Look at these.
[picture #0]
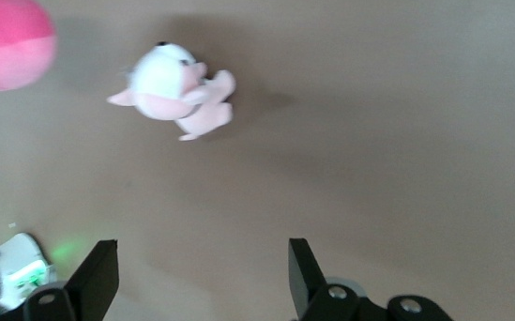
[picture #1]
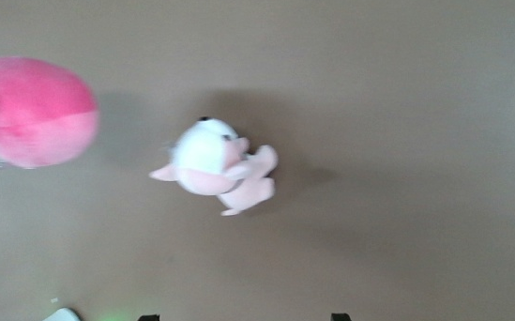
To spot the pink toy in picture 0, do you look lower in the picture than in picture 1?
no
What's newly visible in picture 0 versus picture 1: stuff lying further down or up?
down
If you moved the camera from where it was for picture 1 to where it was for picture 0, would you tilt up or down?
down
